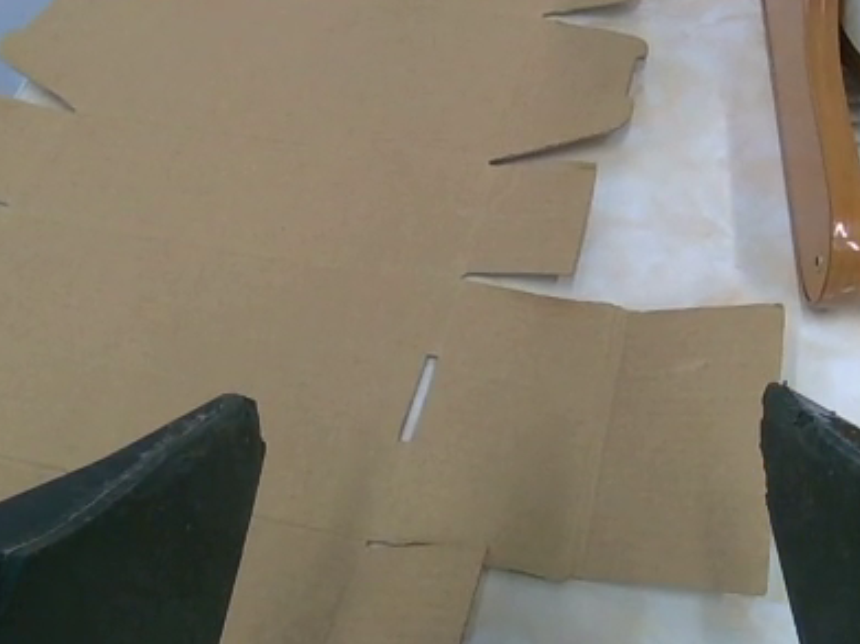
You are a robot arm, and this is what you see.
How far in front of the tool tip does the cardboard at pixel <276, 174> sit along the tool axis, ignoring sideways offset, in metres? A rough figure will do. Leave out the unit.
0.16

